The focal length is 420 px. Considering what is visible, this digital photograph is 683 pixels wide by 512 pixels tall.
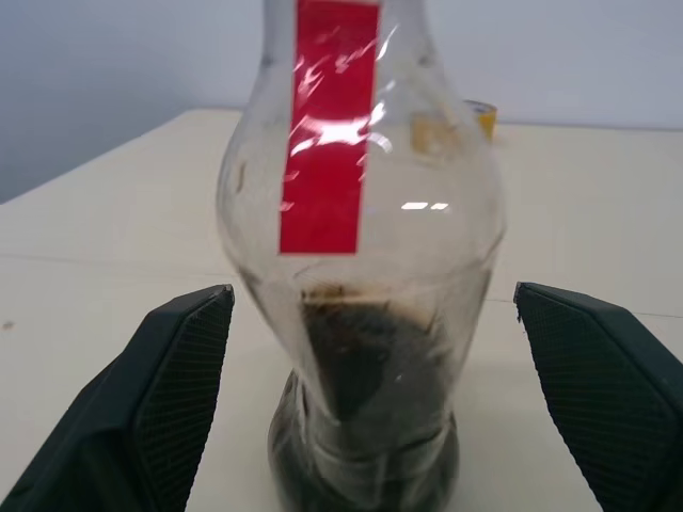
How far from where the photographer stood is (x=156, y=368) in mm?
64

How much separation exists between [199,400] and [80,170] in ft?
1.525

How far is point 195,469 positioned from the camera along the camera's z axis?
75 mm

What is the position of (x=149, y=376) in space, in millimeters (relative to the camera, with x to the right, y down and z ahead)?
(-29, 18, 63)

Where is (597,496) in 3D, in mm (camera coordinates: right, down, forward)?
(44, 42, 72)

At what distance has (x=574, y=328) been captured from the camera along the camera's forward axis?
0.258ft

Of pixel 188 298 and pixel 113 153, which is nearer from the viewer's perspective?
pixel 188 298

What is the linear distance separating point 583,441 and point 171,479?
7.1 cm

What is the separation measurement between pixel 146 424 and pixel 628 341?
76 millimetres

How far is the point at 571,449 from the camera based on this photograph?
8.1cm

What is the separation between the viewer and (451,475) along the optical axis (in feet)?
0.402

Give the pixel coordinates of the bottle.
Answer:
[359,213]

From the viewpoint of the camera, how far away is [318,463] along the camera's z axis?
11.7cm

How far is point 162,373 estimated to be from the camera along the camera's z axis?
6.5 cm

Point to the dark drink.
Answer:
(369,362)

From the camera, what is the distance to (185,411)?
71 mm
